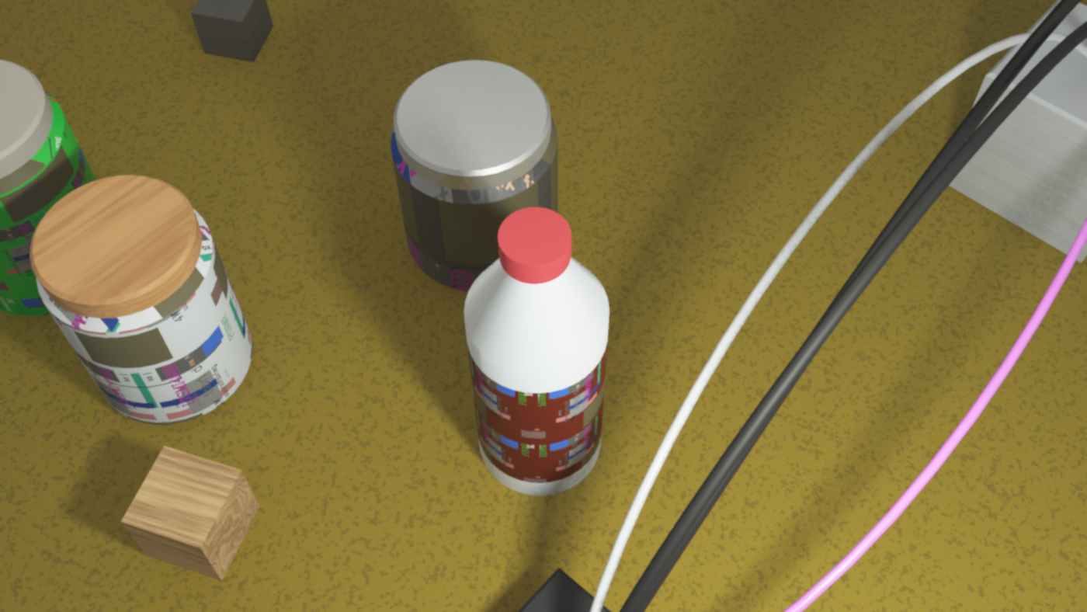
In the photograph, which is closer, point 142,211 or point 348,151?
point 142,211

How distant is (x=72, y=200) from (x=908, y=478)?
0.445 meters

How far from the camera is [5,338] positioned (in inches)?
26.21

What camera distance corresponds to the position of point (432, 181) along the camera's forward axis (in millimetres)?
604

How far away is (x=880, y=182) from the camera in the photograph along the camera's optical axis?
72.3cm

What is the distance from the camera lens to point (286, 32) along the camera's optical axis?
803 mm

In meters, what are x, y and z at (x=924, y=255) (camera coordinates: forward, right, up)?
(0.692, 0.225, 0.030)

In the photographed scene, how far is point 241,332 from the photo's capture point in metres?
0.628

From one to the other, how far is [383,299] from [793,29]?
0.344m

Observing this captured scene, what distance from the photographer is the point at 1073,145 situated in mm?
636

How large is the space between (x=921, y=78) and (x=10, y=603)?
623 mm

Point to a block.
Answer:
(192, 512)

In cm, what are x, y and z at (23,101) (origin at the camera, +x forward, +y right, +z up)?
(59.5, -26.4, 10.4)

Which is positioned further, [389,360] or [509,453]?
[389,360]

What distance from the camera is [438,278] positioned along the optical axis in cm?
67.3

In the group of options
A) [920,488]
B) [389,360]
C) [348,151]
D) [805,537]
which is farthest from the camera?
[348,151]

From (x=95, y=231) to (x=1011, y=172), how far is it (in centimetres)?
50.1

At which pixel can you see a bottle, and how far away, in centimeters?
(537,356), 50.1 centimeters

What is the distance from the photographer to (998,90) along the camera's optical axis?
0.488 metres
